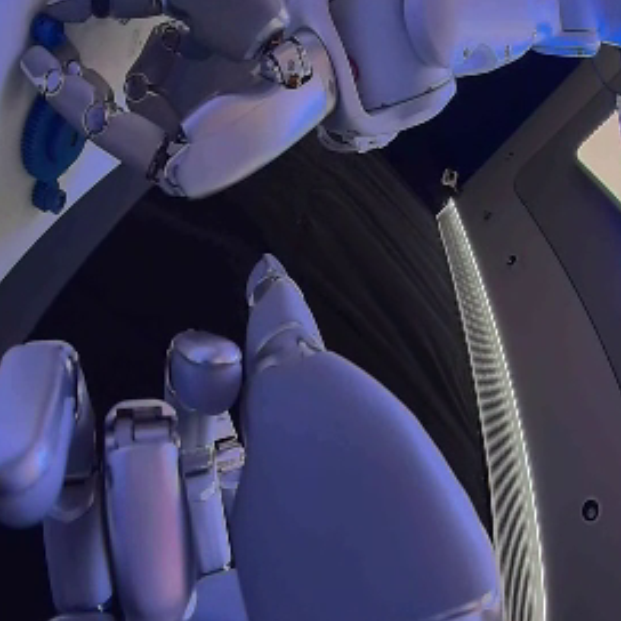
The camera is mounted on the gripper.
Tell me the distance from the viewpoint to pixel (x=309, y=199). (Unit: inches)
52.8 in
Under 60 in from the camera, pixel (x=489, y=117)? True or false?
false
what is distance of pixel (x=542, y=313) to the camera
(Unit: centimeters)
179.3 cm
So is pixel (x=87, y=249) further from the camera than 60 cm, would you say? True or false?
false
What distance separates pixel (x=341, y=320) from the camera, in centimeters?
111.2 cm
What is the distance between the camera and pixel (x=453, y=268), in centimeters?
263.0 cm
